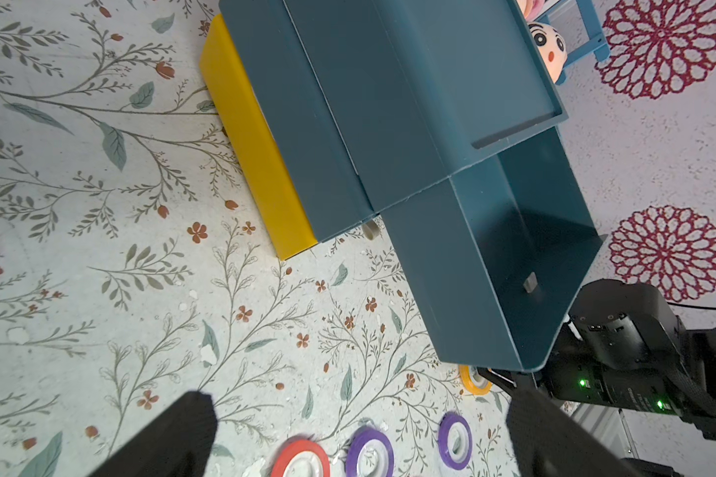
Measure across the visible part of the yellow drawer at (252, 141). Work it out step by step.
Real span: about 19.3 cm
Edges: (207, 35), (299, 252)
Apparent span = sqrt((299 - 207)^2 + (252 - 35)^2) = 236 px
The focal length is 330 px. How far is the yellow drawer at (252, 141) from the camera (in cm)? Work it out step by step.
Depth = focal length * real span / apparent span = 330 * 19.3 / 236 = 27.0 cm
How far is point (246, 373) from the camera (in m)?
0.283
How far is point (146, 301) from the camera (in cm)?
25.4
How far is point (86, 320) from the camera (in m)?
0.231
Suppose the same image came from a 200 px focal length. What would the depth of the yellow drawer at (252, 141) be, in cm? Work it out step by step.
Depth = focal length * real span / apparent span = 200 * 19.3 / 236 = 16.4 cm
